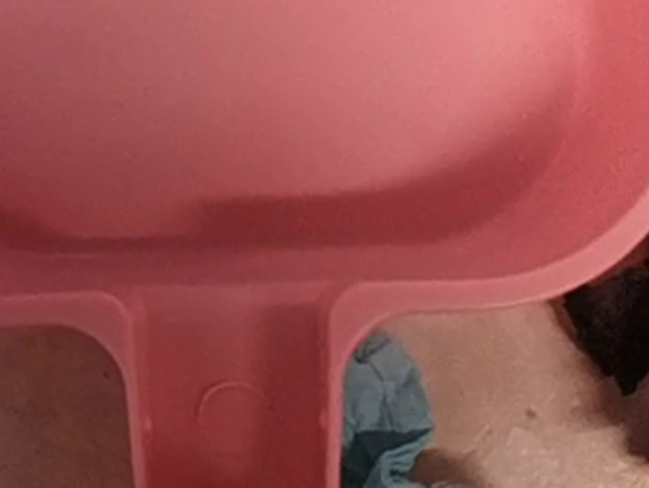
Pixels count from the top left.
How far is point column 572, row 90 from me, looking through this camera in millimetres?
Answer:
123
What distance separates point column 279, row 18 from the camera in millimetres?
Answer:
119
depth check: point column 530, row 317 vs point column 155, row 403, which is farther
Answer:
point column 530, row 317
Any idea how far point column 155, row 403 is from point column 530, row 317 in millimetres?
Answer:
71
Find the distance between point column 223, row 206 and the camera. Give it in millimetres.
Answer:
118
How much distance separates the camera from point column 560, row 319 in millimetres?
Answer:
127
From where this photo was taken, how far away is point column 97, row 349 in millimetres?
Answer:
120
